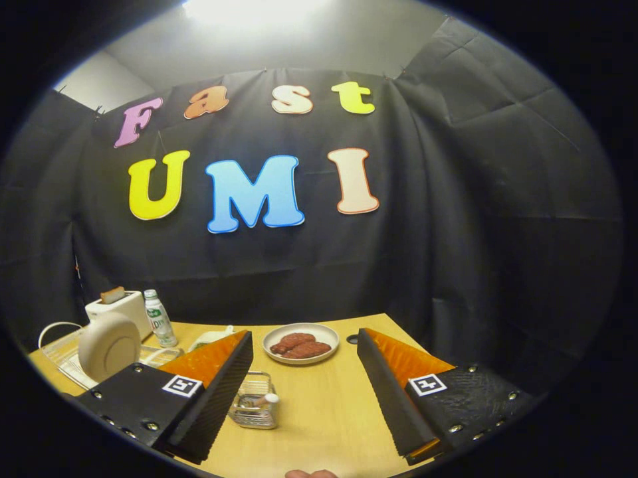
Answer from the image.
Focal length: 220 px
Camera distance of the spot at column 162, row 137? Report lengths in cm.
65.8 centimetres
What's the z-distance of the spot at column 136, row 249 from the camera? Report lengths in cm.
64.1 centimetres
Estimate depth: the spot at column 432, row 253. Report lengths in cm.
78.7 centimetres
